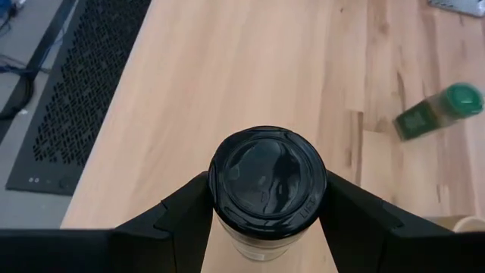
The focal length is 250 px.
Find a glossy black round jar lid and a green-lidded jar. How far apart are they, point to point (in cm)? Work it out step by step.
Glossy black round jar lid: pixel (268, 171), depth ≈ 8.9 cm
Green-lidded jar: pixel (455, 105), depth ≈ 29.4 cm
Difference across the image ≈ 25.3 cm
Depth difference = 29.4 − 8.9 = 20.5 cm
Total distance = √(difference across the image² + depth difference²) = √(25.3² + 20.5²) = 32.6 cm
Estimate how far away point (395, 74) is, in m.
0.432
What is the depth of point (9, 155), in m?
1.106
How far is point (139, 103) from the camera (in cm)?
23.2
